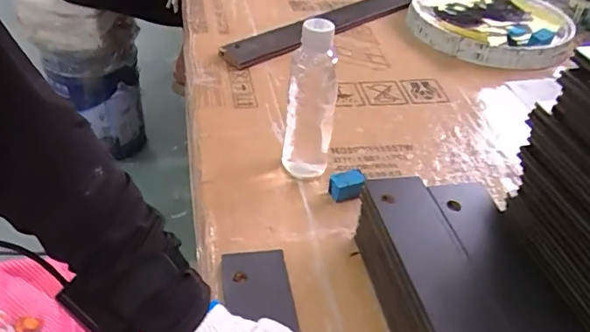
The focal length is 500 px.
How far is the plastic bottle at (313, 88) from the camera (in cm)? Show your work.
Edge pixels: (321, 18), (303, 178)
Real size ~ 18.2 cm
Size in pixels = sqrt((321 - 303)**2 + (178 - 18)**2) = 161 px
Depth = focal length * real size / size in pixels = 500 * 18.2 / 161 = 56.5 cm
